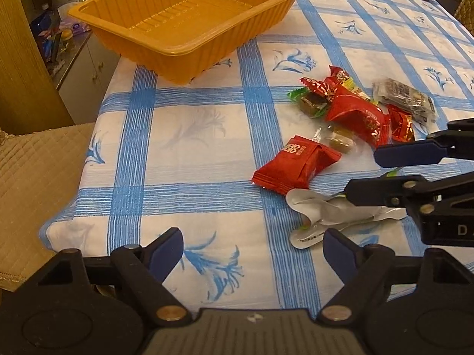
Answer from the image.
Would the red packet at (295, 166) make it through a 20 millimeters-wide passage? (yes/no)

No.

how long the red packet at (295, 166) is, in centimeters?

I'd guess 5.7 centimeters.

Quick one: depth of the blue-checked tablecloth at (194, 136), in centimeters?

25.0 centimeters or so.

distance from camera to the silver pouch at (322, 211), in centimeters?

About 20.0 centimeters.

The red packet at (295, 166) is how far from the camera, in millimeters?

About 212 millimeters from the camera.

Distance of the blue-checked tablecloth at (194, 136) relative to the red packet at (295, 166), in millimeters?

Best guess: 97 millimeters.

